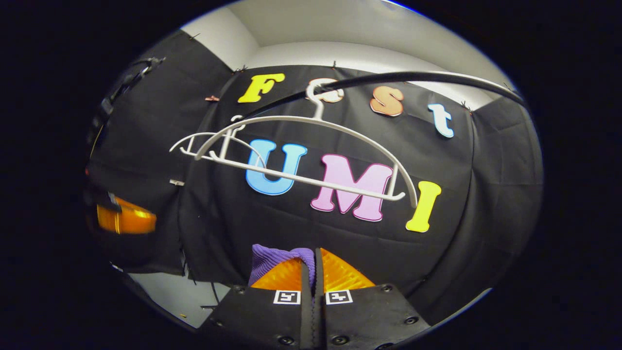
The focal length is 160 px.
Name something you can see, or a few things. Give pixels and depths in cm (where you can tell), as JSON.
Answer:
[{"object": "purple garment", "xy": [274, 257]}, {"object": "bare white hanger", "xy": [311, 160]}, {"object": "black rail", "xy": [413, 77], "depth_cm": 12.0}]

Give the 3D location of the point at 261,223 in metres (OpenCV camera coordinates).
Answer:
(-0.275, 0.274, 0.773)

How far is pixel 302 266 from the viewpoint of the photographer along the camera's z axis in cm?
10.1

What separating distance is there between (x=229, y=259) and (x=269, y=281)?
3.508 feet

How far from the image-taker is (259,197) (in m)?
0.788

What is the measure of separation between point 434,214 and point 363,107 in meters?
0.783

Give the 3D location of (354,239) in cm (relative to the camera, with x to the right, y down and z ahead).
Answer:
(20.6, 33.7, 69.4)

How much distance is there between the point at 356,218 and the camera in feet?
2.301

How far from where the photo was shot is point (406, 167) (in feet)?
2.277

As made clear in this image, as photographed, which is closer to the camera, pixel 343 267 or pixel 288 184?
pixel 343 267

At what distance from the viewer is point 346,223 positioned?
708mm

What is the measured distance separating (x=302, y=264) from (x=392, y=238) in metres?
0.753

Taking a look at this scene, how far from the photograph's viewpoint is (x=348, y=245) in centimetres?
69.4

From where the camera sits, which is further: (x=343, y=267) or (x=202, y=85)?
(x=202, y=85)

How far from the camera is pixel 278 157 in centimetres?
78.0

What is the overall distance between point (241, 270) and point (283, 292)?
1101 mm

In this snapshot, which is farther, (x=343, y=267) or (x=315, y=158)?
(x=315, y=158)

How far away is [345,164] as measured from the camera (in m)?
0.735
